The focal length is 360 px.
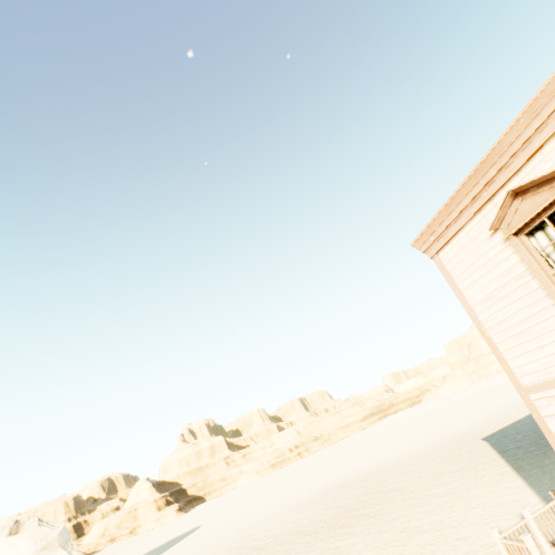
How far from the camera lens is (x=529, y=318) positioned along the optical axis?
580 centimetres

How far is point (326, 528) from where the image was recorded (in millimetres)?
18108

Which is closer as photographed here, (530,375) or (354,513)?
(530,375)

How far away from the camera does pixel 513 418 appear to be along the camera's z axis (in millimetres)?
25912

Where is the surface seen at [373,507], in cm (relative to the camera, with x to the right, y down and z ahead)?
(500, 1195, 1828)

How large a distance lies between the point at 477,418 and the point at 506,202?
114 feet

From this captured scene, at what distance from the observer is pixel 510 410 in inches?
1168

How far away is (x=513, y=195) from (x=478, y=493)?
1362 centimetres

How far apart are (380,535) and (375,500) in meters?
6.03

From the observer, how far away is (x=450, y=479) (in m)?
17.3

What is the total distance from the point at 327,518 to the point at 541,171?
70.1ft

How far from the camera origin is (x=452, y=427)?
34.4 m

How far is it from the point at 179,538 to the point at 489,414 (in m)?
34.8

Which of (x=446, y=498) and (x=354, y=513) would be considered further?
(x=354, y=513)

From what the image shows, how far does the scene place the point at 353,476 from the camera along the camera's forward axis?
101 feet

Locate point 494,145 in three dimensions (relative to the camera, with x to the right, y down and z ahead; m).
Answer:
(3.33, -2.02, 5.44)

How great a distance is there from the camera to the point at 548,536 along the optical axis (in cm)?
808

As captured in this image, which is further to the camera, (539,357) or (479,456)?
(479,456)

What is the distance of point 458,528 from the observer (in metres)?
11.5

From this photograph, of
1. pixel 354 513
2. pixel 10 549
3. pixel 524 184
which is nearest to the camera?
pixel 524 184

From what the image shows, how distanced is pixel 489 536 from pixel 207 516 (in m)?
50.3

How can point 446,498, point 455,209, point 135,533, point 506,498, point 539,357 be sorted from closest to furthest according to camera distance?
point 539,357 < point 455,209 < point 506,498 < point 446,498 < point 135,533

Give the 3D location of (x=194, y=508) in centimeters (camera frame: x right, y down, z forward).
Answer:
(-1708, 4811, 7406)
